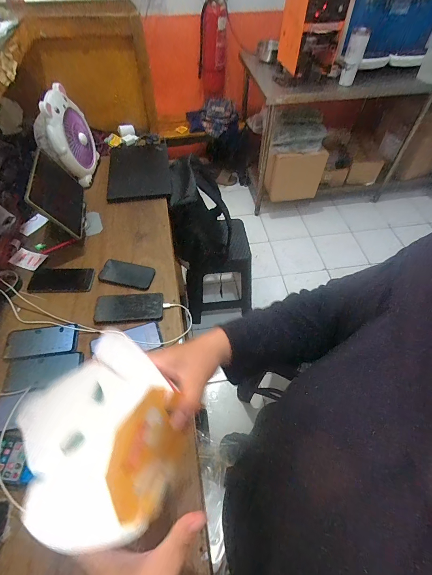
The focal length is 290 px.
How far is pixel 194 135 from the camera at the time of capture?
1.91 metres

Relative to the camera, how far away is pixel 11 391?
59.9 cm

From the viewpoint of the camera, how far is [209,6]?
1454mm

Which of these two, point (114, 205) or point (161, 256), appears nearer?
point (161, 256)

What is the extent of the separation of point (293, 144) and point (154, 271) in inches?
49.88

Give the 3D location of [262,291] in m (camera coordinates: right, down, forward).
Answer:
(0.276, 0.024, 1.693)

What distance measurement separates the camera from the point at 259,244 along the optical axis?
181.4cm

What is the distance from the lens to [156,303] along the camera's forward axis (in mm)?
737

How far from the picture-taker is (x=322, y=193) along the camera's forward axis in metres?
2.06

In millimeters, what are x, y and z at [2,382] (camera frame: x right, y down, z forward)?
(-453, 203, 610)

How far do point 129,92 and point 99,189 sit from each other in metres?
0.44

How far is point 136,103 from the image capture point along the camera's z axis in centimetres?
115.5

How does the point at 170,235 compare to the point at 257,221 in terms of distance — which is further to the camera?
the point at 257,221

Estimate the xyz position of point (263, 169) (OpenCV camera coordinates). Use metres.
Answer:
(0.299, -0.743, 1.801)

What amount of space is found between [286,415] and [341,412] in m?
0.07

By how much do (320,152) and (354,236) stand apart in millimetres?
563

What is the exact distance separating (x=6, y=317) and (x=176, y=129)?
1.59m

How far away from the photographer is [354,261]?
1.85 metres

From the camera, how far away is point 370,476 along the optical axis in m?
0.36

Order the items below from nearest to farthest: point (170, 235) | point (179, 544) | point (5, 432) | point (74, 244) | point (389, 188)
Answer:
point (179, 544), point (5, 432), point (74, 244), point (170, 235), point (389, 188)

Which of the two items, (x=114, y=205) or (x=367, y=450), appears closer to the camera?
(x=367, y=450)

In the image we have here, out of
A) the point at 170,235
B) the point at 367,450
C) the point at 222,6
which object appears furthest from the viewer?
the point at 222,6

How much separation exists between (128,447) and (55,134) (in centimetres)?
94.9
